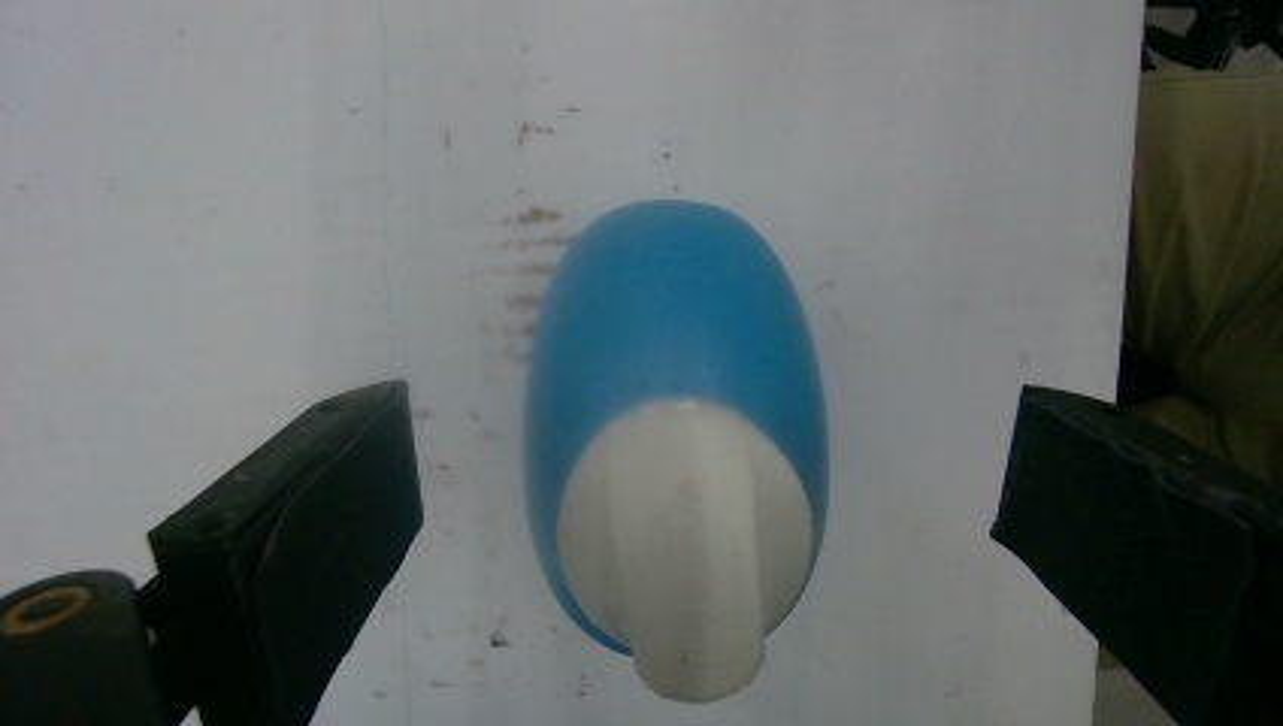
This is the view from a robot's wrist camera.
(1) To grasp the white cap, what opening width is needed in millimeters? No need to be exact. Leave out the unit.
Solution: 33
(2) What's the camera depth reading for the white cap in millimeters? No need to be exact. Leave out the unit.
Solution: 77
